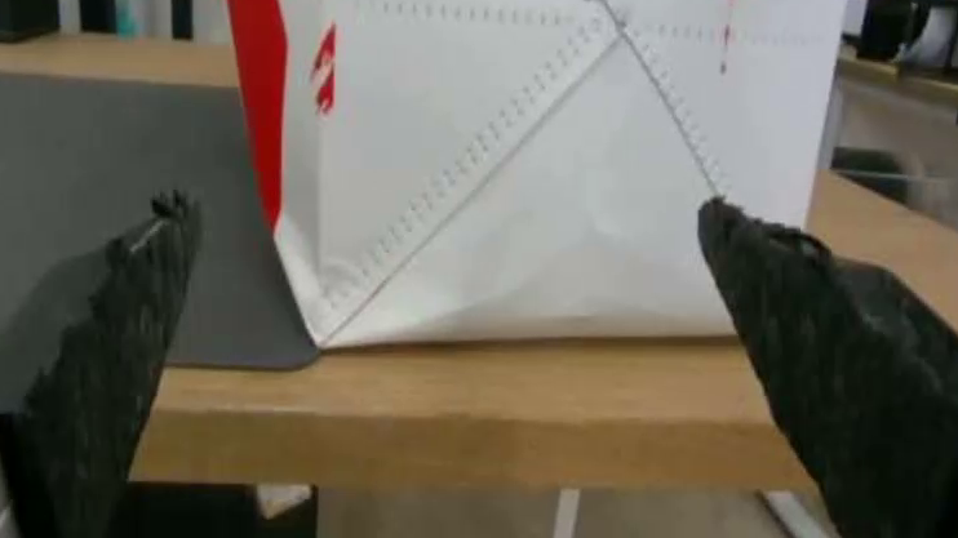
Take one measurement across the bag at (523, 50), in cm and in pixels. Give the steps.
True span ≈ 23.1 cm
Edge pixels: (236, 50), (837, 50)
Apparent span = 837 - 236 = 601 px
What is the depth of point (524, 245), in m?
0.226
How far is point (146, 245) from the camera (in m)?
0.105
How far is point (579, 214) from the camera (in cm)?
22.6
